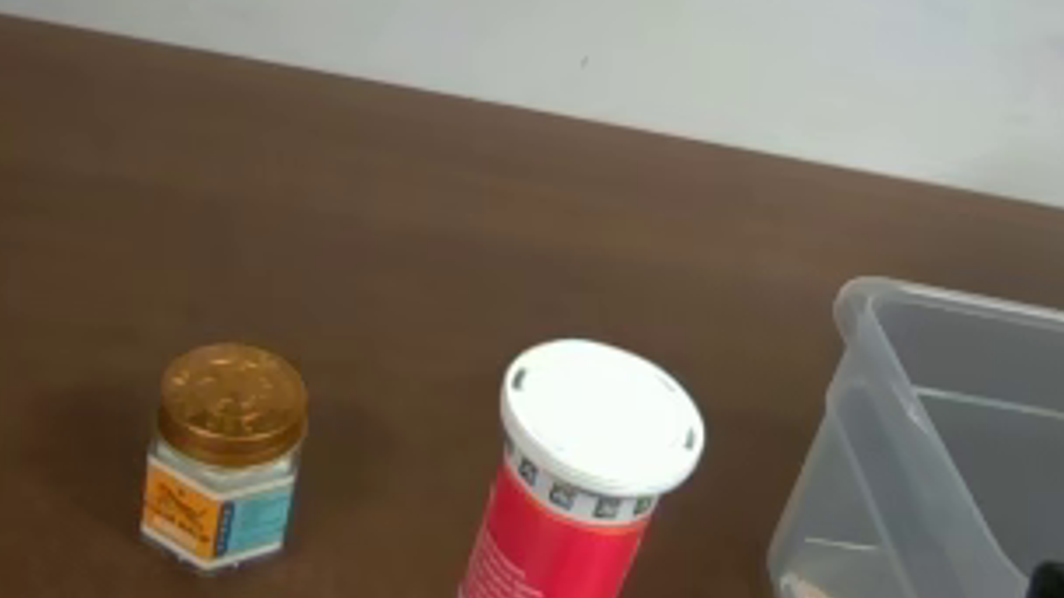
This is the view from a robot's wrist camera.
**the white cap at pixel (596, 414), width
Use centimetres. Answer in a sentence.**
The span of the white cap at pixel (596, 414) from edge to edge is 3.2 cm.

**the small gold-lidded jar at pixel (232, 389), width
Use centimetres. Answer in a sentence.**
The span of the small gold-lidded jar at pixel (232, 389) from edge to edge is 3.7 cm.

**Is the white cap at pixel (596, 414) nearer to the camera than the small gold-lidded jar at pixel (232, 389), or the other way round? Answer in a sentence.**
Comparing how far the small gold-lidded jar at pixel (232, 389) and the white cap at pixel (596, 414) are from the camera, the nearer is the white cap.

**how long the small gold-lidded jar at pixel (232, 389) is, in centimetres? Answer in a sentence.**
The longest measurement of the small gold-lidded jar at pixel (232, 389) is around 6.2 cm.

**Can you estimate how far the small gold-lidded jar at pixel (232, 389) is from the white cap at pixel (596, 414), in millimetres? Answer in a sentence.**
distance from the white cap at pixel (596, 414) to the small gold-lidded jar at pixel (232, 389) is roughly 145 mm

